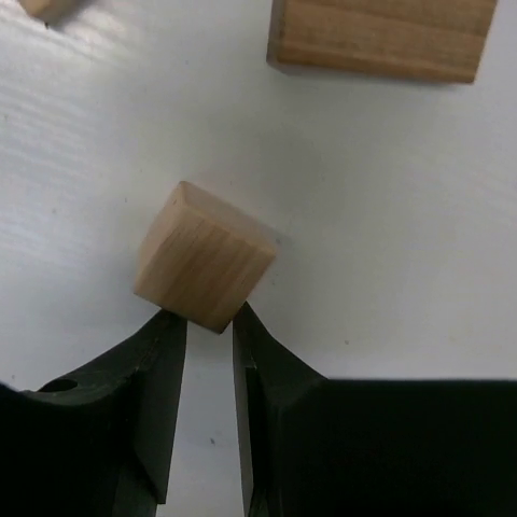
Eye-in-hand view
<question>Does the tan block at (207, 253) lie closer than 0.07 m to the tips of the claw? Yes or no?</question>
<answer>yes</answer>
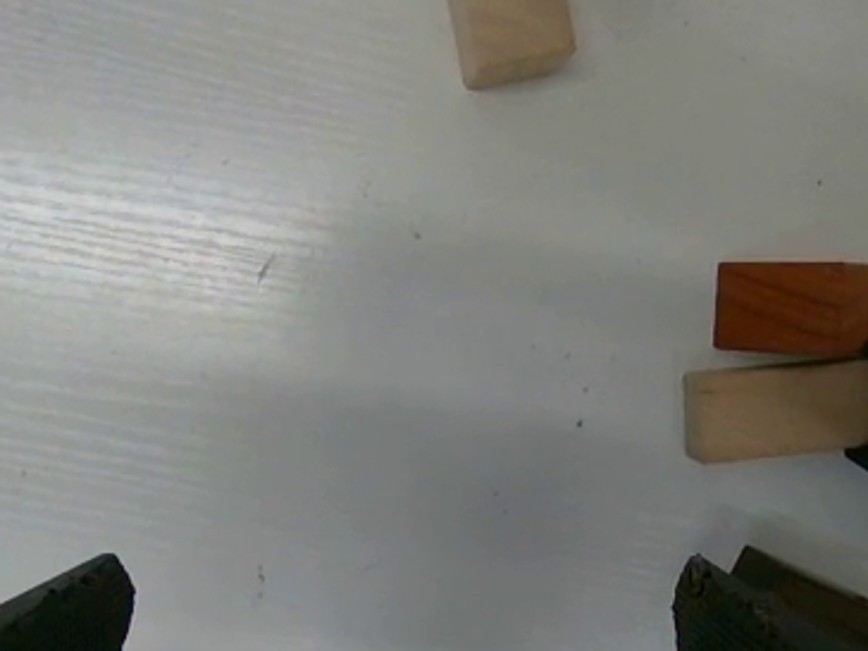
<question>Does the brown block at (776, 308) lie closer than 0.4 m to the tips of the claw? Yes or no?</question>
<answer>yes</answer>
